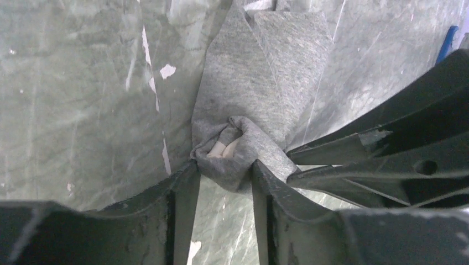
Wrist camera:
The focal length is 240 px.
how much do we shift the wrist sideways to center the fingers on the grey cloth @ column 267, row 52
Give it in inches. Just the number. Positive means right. 1.1
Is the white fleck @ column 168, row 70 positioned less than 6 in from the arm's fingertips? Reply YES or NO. YES
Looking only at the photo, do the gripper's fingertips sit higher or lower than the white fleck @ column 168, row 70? lower
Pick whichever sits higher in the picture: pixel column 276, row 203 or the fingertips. the fingertips
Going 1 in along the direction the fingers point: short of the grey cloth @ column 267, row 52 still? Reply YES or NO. YES
